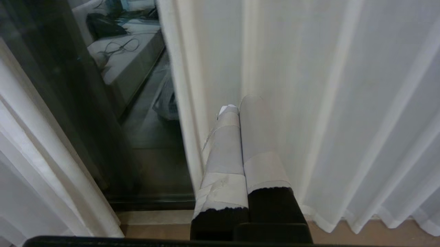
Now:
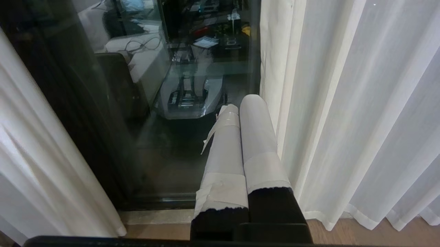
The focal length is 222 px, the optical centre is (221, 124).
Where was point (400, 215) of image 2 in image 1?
[355, 220]
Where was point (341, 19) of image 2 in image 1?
[238, 27]
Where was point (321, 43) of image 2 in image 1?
[226, 51]
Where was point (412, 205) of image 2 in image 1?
[364, 210]
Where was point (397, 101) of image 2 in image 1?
[316, 108]
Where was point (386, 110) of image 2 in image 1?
[309, 117]
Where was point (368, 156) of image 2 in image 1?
[303, 162]
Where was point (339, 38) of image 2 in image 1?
[239, 47]
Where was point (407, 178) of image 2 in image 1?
[350, 184]
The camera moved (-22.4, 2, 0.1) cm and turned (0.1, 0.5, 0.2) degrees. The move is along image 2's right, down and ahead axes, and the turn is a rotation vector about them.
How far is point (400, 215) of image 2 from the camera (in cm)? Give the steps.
Same point in image 1: (355, 220)
Lens distortion: small
Without the rotation = (355, 220) rotated by (-0.1, -0.5, -0.2) degrees = (353, 219)
Shift in x = 353 − 400 = -47 px
Pixels from centre = 353 − 221 = 132 px
Depth = (focal length × move right − pixels from centre × move ahead) ÷ shift = (222 × (-22.4) − 132 × 0.1) ÷ (-47) = (-4972.8 − 13.2) ÷ (-47) = -4986 ÷ (-47) = 106.1 cm
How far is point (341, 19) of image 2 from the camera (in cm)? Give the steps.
Same point in image 1: (238, 27)
Lens distortion: small
Without the rotation = (238, 27) rotated by (-0.1, -0.5, -0.2) degrees = (236, 27)
Shift in x = 236 − 341 = -105 px
Pixels from centre = 236 − 221 = 15 px
Depth = (focal length × move right − pixels from centre × move ahead) ÷ shift = (222 × (-22.4) − 15 × 0.1) ÷ (-105) = (-4972.8 − 1.5) ÷ (-105) = -4974.3 ÷ (-105) = 47.4 cm
